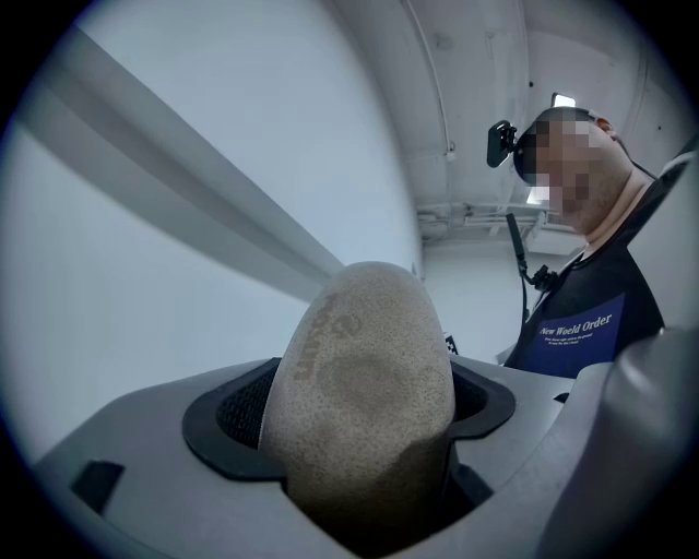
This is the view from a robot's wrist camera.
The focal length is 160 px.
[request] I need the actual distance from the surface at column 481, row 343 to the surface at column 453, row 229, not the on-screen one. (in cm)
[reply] Just about 199.4 cm.
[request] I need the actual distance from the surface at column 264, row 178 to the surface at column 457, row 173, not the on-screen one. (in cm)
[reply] Just about 252.5 cm.
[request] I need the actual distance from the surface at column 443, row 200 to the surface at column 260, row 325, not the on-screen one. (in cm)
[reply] Just about 259.5 cm.
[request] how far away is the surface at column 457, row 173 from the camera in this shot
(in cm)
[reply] 181.2 cm.
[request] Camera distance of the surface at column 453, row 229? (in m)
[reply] Its depth is about 2.675 m.
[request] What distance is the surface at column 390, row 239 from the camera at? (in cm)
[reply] That's 119.9 cm.
